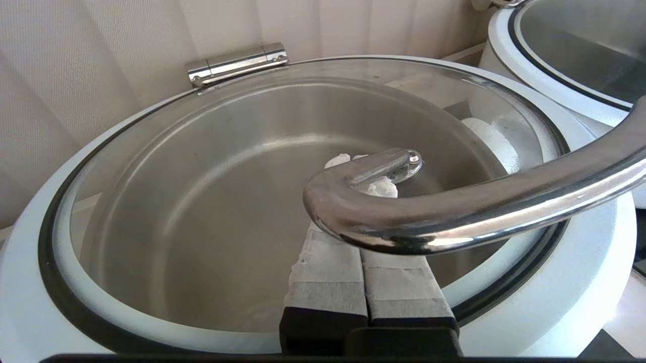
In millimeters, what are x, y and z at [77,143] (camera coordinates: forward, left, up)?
(362, 272, 48)

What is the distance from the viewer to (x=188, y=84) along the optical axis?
378 millimetres

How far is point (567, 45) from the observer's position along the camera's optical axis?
46.2 centimetres

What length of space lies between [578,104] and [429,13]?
9.64 inches

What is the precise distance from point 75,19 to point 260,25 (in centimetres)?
17.4

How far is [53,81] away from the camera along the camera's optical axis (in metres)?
0.315

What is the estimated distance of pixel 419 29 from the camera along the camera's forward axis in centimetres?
47.9

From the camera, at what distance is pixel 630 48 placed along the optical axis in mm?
445

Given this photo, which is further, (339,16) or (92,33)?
(339,16)

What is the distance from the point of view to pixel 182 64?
14.19 inches

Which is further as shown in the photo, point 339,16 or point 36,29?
point 339,16

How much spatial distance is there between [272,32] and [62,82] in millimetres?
220

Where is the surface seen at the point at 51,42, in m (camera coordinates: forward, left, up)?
(0.296, 0.246, 0.130)

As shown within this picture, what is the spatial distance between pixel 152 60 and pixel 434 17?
1.263 ft

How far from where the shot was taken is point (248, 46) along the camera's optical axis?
381 millimetres

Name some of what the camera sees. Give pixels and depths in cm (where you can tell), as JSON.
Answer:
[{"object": "curved steel handle", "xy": [454, 212]}, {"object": "steel hinge", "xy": [237, 63], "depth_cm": 36.9}]

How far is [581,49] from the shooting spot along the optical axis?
461mm
